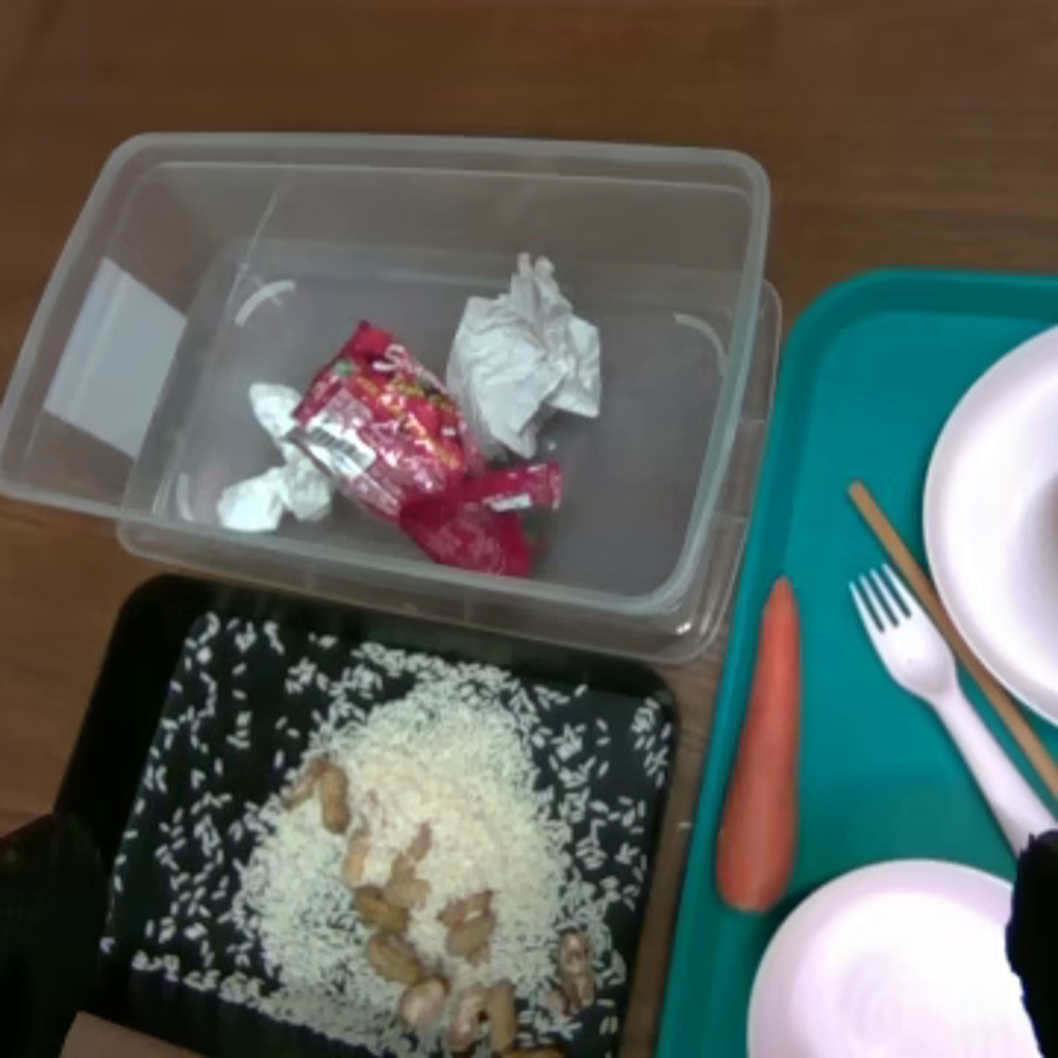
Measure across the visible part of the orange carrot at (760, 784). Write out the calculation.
True size ~ 12.7 cm
Edge pixels: (752, 910), (775, 588)
Size in pixels = sqrt((775 - 752)**2 + (910 - 588)**2) = 323 px
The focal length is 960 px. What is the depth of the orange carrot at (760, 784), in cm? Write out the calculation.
Depth = focal length * true size / size in pixels = 960 * 12.7 / 323 = 37.7 cm
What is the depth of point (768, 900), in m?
0.36
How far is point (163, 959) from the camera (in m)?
0.43
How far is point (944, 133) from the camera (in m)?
0.46
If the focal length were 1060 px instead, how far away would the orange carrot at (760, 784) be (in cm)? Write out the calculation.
Depth = focal length * true size / size in pixels = 1060 * 12.7 / 323 = 41.7 cm
